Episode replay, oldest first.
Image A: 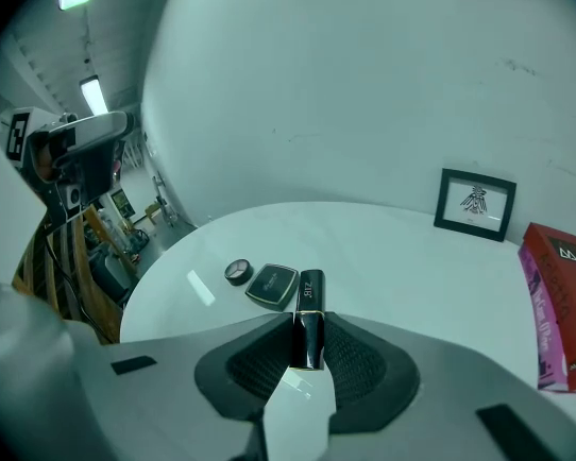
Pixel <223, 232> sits 45.8 cm from the camera.
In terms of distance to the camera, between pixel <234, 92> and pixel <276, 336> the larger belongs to pixel <234, 92>.
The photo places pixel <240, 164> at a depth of 67.5 cm.
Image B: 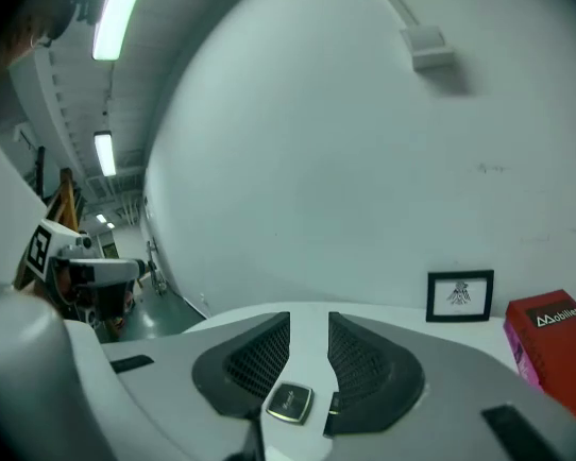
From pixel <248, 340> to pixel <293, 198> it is 42.4 cm.
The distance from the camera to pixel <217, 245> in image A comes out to 40.3 cm.
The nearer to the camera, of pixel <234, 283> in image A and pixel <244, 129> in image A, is pixel <234, 283> in image A.
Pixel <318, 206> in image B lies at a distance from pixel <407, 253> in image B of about 25.0 cm.
